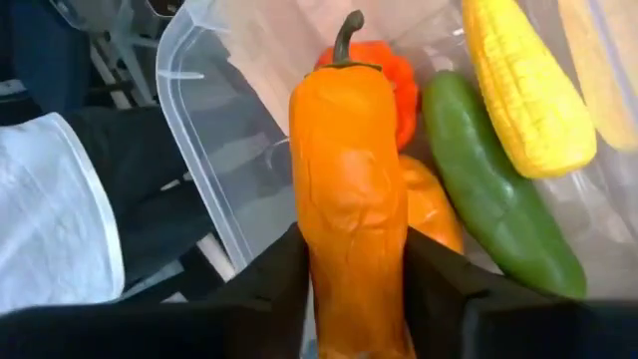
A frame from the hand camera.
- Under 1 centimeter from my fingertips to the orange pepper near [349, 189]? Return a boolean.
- False
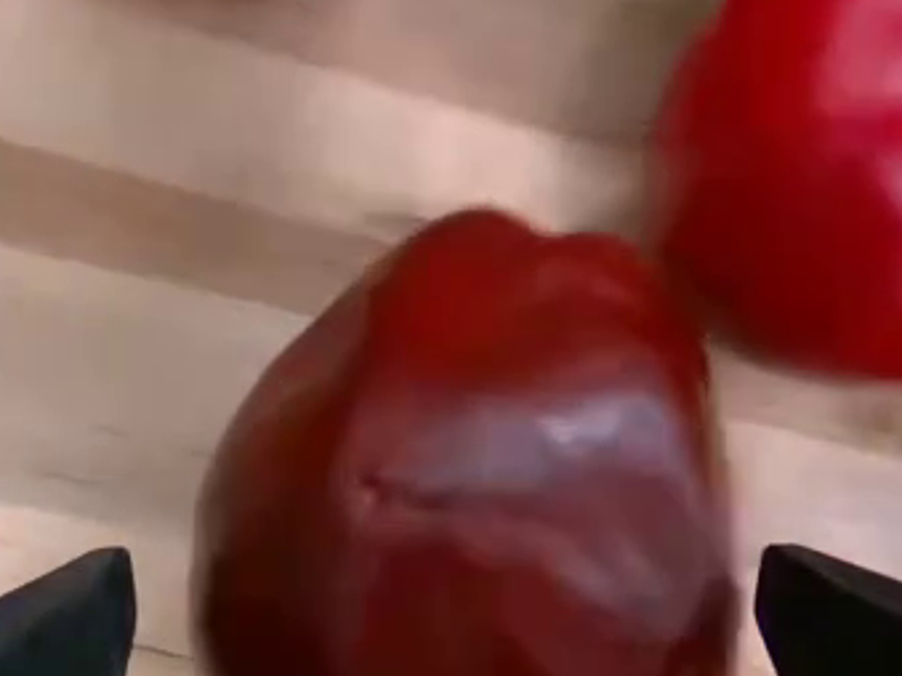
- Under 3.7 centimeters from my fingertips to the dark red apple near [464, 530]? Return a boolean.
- True
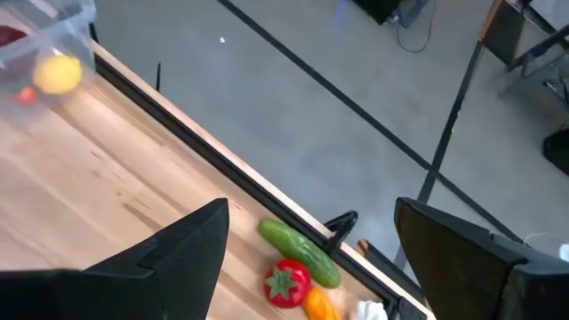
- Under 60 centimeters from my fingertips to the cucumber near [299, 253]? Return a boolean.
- True
